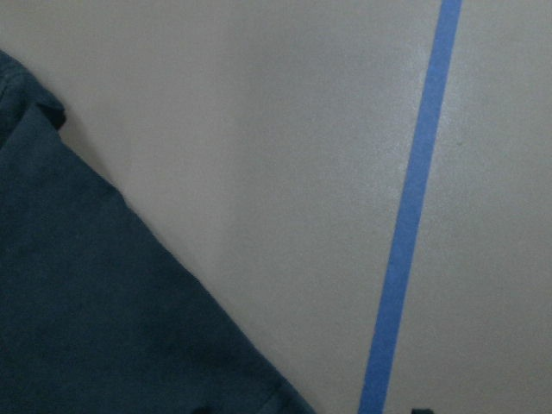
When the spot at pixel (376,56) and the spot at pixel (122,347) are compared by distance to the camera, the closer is the spot at pixel (122,347).
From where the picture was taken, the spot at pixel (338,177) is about 19 cm away.
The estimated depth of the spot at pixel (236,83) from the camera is 21 cm.
